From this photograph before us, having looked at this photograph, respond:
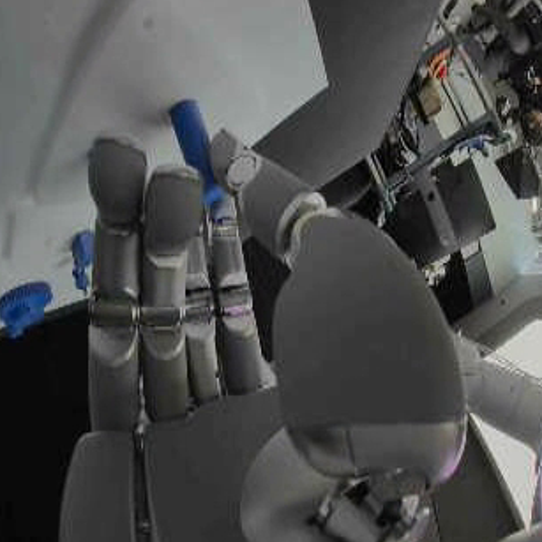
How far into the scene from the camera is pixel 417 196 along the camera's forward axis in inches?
40.09

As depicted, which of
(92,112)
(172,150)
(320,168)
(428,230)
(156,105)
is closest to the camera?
(92,112)

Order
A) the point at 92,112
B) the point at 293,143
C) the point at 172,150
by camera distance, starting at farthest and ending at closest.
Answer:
the point at 293,143 > the point at 172,150 > the point at 92,112

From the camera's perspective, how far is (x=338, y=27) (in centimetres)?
12.3

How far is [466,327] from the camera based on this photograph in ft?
8.389

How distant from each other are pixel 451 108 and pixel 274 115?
145.02 inches

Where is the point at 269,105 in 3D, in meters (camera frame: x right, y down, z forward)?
(-0.001, -0.100, 0.161)

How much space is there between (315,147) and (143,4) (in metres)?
0.289

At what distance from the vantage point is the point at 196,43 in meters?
0.082

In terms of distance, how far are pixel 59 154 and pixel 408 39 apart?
0.921ft

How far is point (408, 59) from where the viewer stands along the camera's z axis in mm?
193

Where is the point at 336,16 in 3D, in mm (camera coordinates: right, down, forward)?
(43, -129, 113)

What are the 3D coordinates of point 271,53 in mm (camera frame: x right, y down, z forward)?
(1, -100, 113)

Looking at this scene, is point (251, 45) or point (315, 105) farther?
point (315, 105)

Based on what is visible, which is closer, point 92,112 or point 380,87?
point 92,112

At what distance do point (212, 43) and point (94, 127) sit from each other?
6.4cm

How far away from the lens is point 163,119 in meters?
0.110

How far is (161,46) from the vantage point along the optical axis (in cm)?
7.4

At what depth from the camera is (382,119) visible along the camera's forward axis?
33.9 cm

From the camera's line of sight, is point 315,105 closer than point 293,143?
Yes

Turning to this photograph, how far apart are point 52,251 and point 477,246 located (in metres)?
3.793

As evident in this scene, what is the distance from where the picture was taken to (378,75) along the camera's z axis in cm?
20.4
